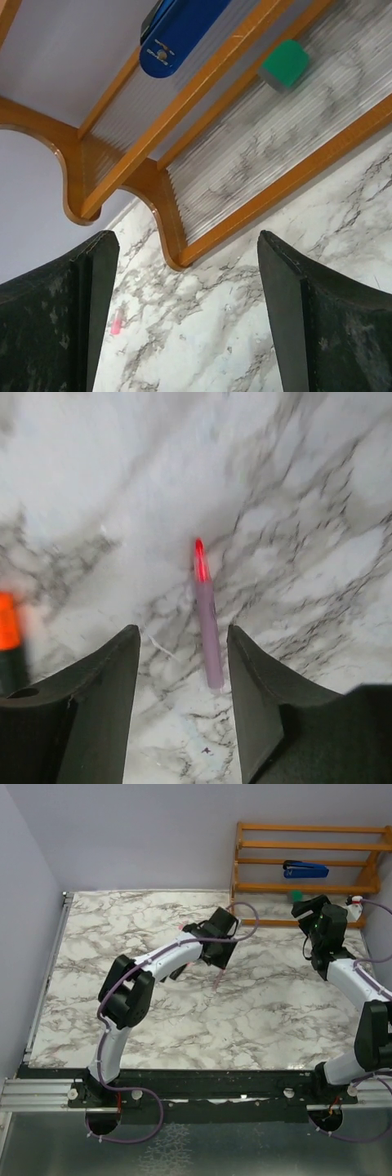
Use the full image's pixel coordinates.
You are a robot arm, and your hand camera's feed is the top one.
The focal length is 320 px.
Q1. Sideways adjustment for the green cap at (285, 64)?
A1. Just about 10.6cm right.

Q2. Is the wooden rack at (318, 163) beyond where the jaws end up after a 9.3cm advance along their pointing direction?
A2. yes

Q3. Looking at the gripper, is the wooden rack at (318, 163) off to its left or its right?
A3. For the wooden rack at (318, 163), it's right.

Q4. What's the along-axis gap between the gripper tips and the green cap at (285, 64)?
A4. About 26.4cm along the axis.

